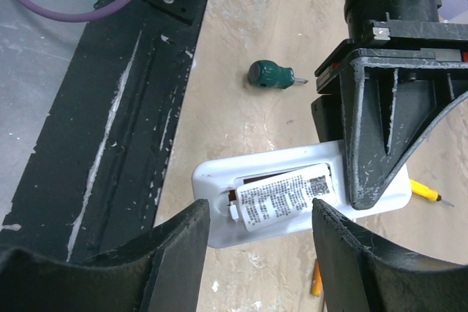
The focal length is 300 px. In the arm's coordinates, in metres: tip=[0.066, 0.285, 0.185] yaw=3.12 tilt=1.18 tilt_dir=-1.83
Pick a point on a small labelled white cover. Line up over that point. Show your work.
Small labelled white cover: at (274, 198)
Where the gripper would land: (256, 206)
Gap right in the image ≈ 0.009 m
Gap up in the image ≈ 0.004 m
Image right, in the arm's axes = (cos(yaw), sin(yaw)) = (cos(3.12), sin(3.12)) = (-1.000, 0.022)
Image up, in the arm's axes = (-sin(yaw), cos(yaw)) = (-0.022, -1.000)
Move = gap right × image right + gap up × image up = 0.009 × (-1.000, 0.022) + 0.004 × (-0.022, -1.000) = (-0.009, -0.004) m
Goal = tip + move = (0.066, 0.285) + (-0.009, -0.004) = (0.057, 0.281) m
Length of the move = √((-0.009)² + (-0.004)²) = 0.010 m
Lined up before moving (within 0.02 m)? 0.010 < 0.02, so yes
